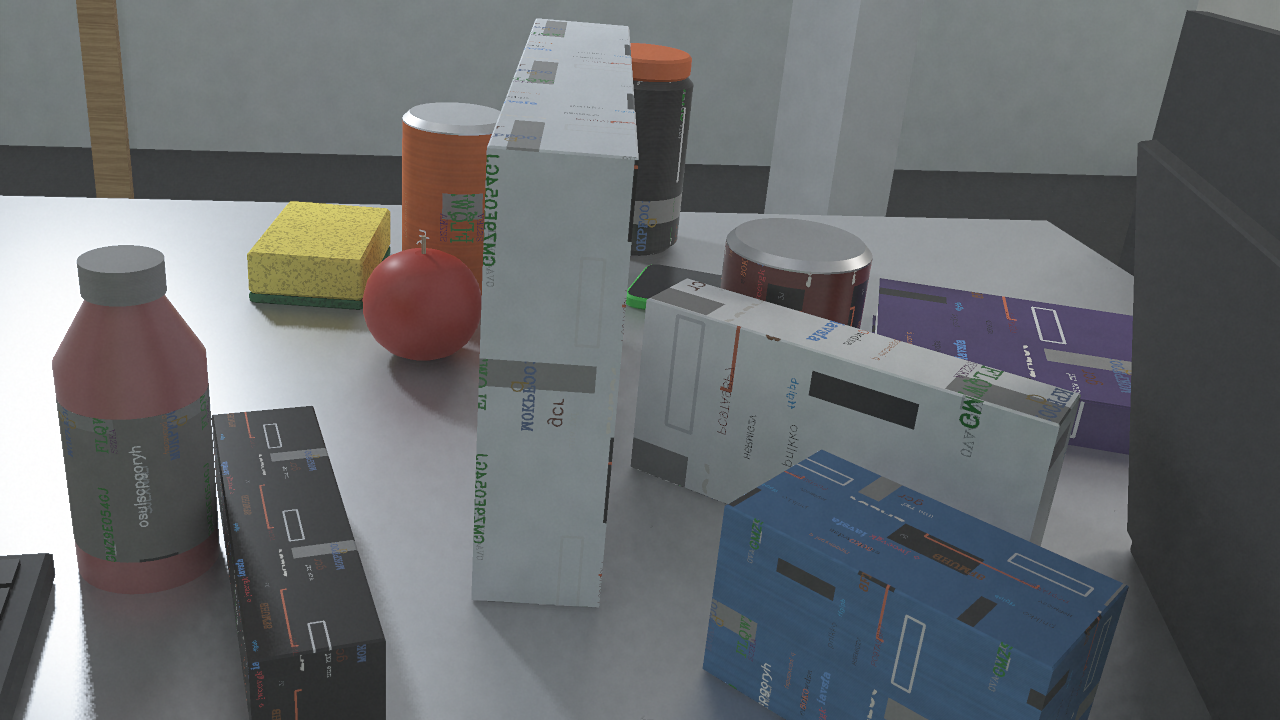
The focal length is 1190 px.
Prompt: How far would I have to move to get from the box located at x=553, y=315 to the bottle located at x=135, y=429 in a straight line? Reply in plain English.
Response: A string stretched from the box located at x=553, y=315 to the bottle located at x=135, y=429 would measure 162 mm.

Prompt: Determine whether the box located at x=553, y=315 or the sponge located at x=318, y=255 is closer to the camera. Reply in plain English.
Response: The box located at x=553, y=315 and the sponge located at x=318, y=255 differ in depth, and the closer of them is the box.

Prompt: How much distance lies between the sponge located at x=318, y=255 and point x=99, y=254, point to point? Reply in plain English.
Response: The distance from the sponge located at x=318, y=255 to point x=99, y=254 is 293 mm.

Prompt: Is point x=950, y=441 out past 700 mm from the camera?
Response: No.

